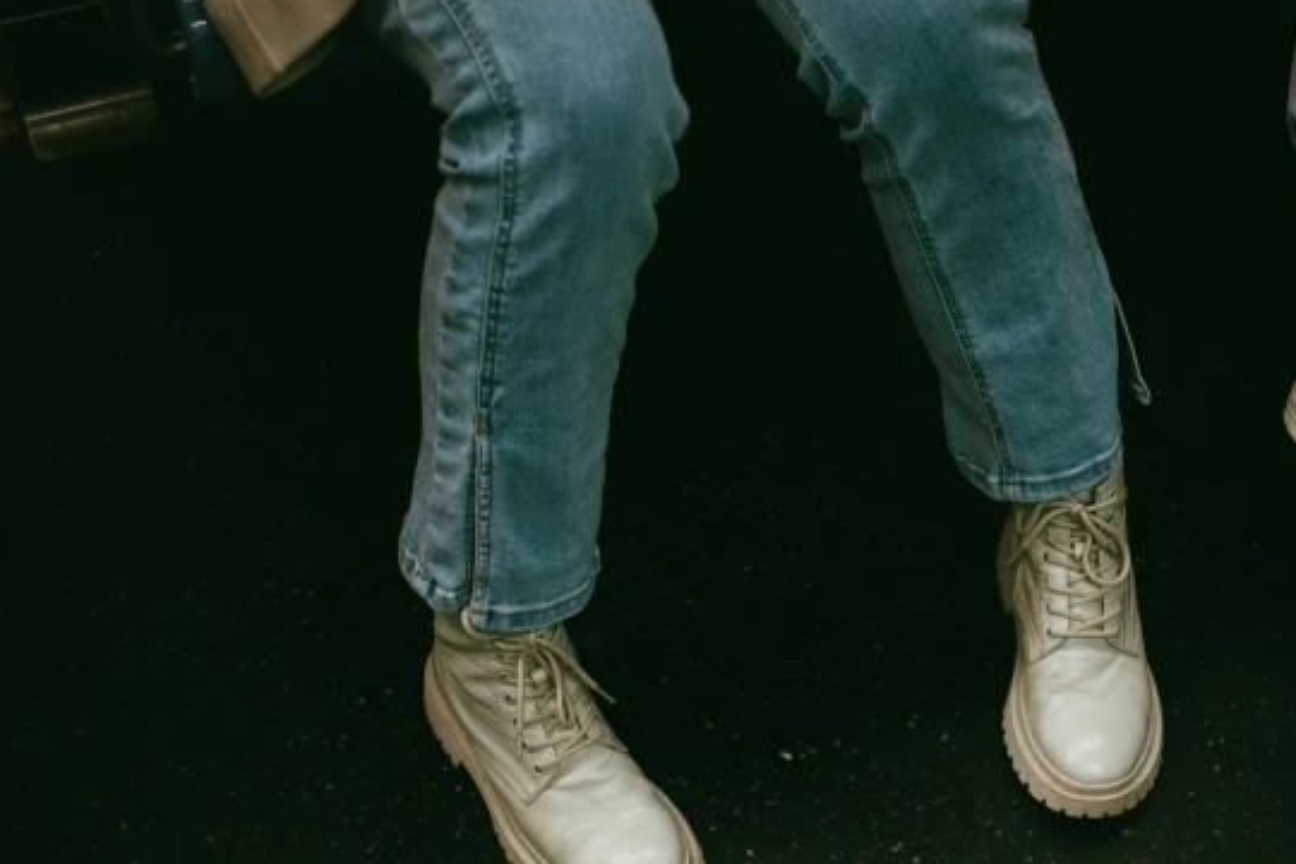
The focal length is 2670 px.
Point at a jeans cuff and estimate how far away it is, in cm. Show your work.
Location: (1040, 481)
Endpoints: (963, 476), (1117, 469)
Size in the image = √((1117 − 963)² + (476 − 469)²) = 154 px
Real size ≈ 11.1 cm
Distance from the camera = focal length × real size / size in the image = 2670 × 11.1 / 154 = 192.4 cm
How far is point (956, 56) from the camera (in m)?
1.740
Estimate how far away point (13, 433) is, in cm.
217.4
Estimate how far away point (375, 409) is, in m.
2.202
